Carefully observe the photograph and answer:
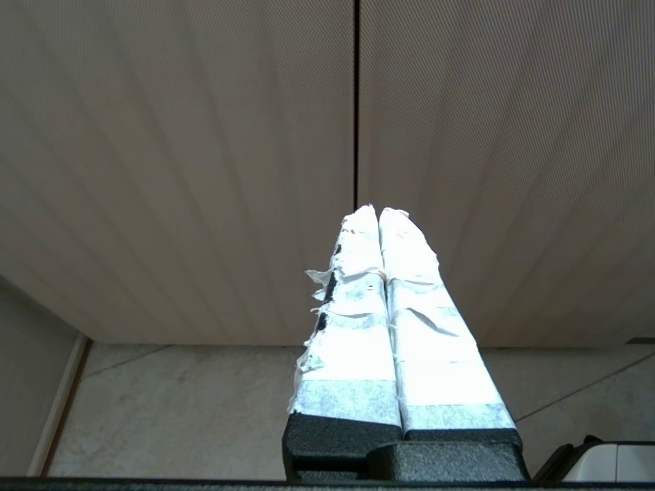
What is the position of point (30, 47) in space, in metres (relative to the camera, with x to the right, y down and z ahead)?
(-0.176, -0.118, 0.269)

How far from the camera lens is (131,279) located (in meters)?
0.52

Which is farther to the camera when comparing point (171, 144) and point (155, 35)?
point (171, 144)

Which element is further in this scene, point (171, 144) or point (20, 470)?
point (20, 470)

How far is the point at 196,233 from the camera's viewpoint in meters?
0.43

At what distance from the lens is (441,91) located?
0.921ft

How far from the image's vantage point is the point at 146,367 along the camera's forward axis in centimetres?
75.6

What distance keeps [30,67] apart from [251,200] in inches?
6.83

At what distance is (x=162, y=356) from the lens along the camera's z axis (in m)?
0.77

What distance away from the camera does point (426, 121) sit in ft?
0.99

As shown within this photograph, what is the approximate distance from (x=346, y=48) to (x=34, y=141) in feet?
0.80

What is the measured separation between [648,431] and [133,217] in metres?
0.78

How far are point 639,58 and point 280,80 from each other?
21.4 cm

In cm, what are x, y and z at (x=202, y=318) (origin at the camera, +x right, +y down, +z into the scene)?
(-17.2, 10.2, 61.8)

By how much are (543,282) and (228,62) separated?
1.352ft

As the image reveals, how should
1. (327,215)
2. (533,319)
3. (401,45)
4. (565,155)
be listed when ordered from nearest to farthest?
(401,45), (565,155), (327,215), (533,319)

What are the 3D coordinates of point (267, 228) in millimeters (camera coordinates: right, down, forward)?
(-56, -16, 420)

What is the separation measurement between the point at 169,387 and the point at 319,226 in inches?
18.84

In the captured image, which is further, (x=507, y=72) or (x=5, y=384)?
(x=5, y=384)

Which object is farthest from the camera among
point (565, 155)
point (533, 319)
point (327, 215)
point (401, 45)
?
point (533, 319)

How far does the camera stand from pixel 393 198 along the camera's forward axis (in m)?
0.38

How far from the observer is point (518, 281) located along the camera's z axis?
500 millimetres

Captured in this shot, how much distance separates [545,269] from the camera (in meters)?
0.47
